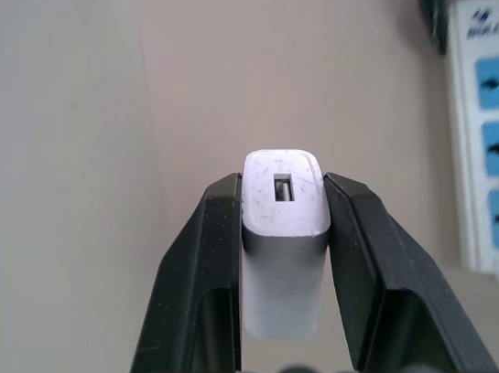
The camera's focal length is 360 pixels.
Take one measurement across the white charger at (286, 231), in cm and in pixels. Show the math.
Real span ≈ 5.5 cm
Opposite edges: (286, 150), (286, 339)
Apparent span = 339 - 150 = 189 px
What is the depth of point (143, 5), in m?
0.367
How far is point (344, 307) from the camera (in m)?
0.077
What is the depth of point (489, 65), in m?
0.217
